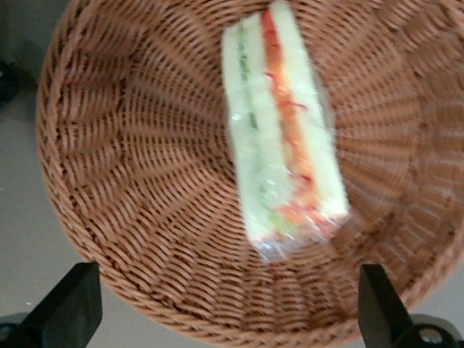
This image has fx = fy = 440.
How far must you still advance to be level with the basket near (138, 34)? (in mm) About 155 mm.
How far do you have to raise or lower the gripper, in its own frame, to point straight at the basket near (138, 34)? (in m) 0.093 m up.
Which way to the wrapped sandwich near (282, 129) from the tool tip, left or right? Right.
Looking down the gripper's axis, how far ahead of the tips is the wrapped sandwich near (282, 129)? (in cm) About 7.2 cm.
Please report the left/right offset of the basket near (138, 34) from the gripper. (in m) 0.074 m left.
